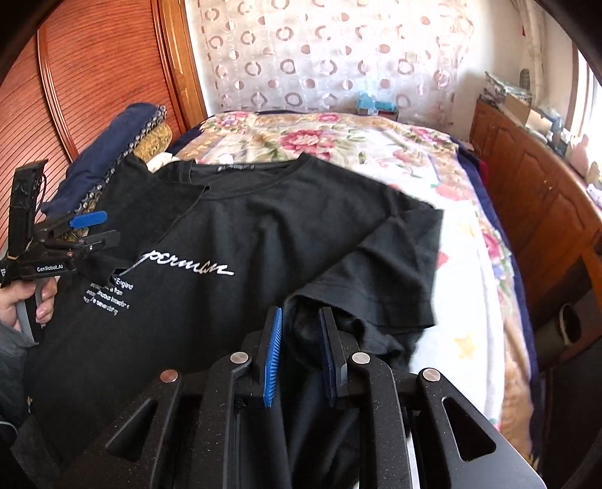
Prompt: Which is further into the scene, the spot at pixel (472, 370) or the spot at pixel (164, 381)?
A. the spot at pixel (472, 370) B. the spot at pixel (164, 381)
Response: A

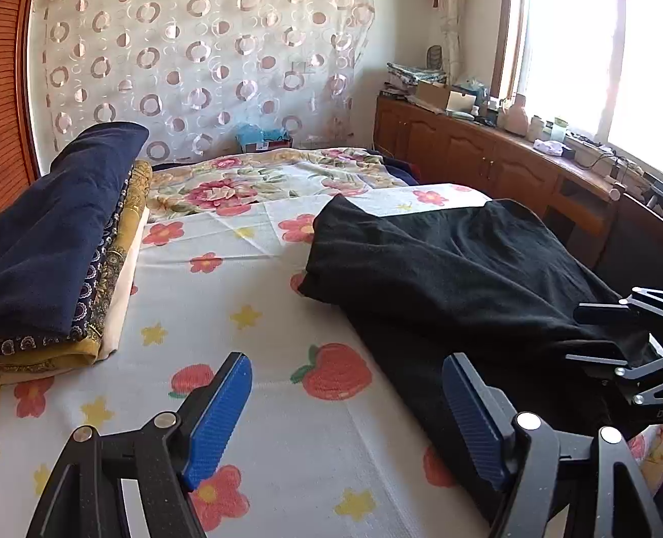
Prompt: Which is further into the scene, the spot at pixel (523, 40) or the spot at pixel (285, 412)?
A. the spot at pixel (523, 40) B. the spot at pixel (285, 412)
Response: A

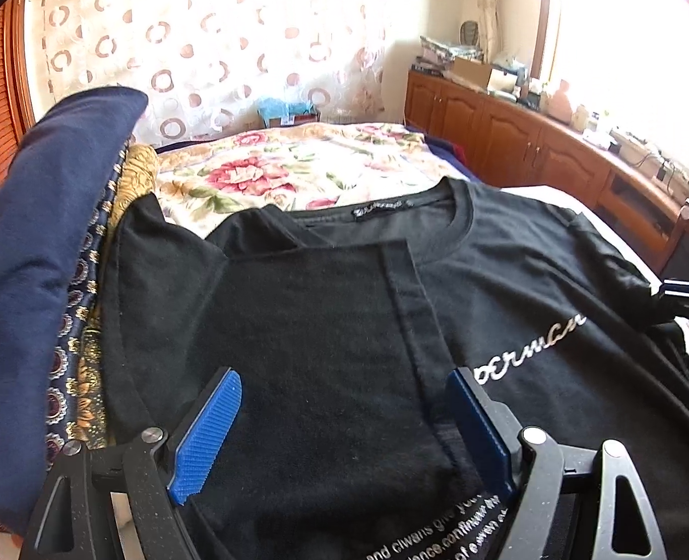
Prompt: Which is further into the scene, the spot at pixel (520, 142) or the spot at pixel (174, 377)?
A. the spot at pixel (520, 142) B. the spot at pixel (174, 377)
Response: A

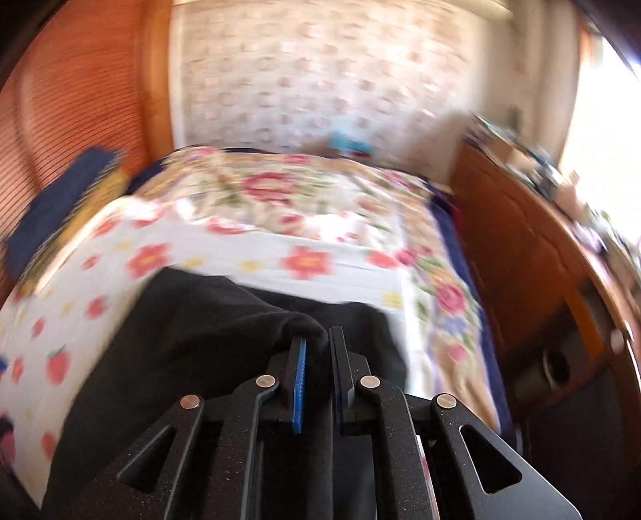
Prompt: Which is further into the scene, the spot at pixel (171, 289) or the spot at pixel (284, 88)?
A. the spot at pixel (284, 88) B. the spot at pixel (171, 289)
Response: A

